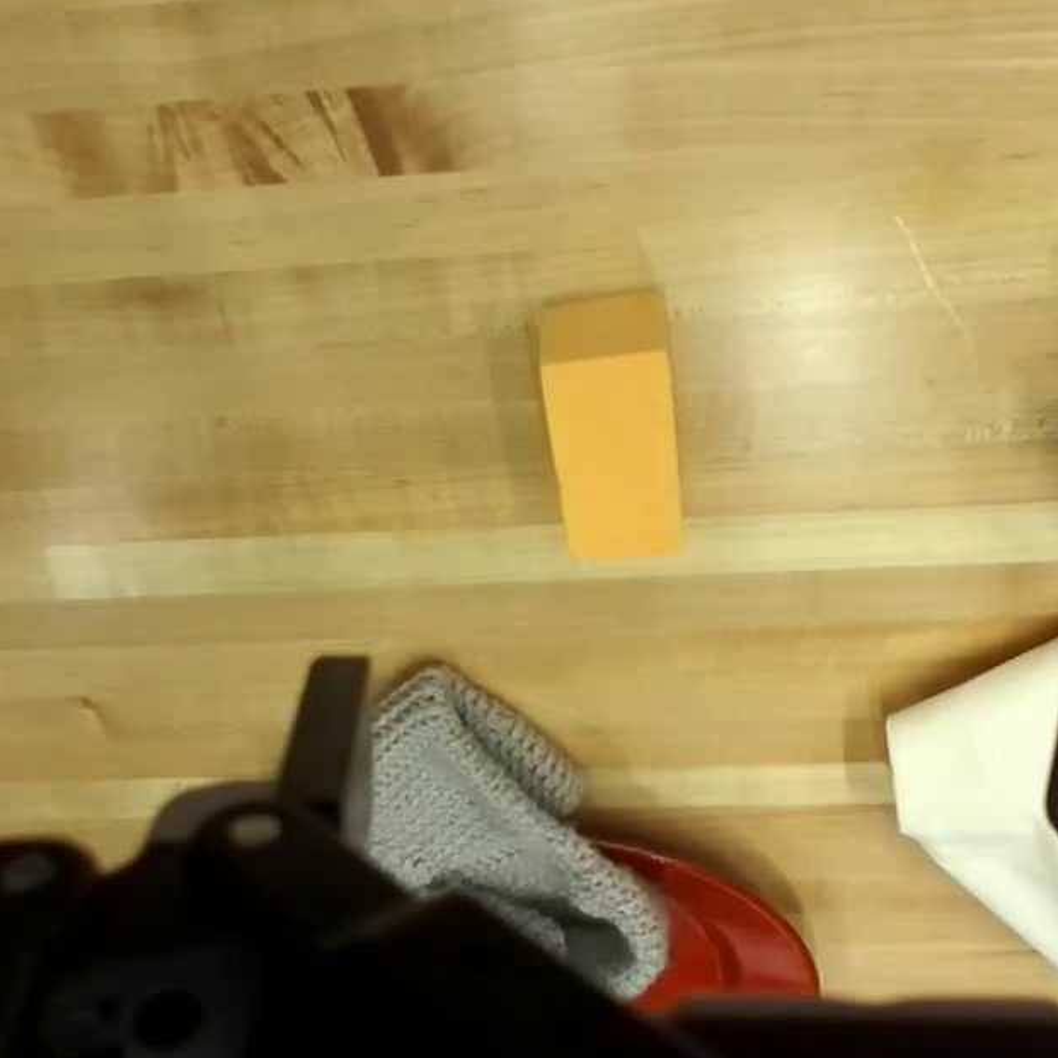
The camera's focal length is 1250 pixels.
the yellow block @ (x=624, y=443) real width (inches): 1.5
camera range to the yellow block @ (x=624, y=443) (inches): 14.5
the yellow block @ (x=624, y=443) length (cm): 8.1
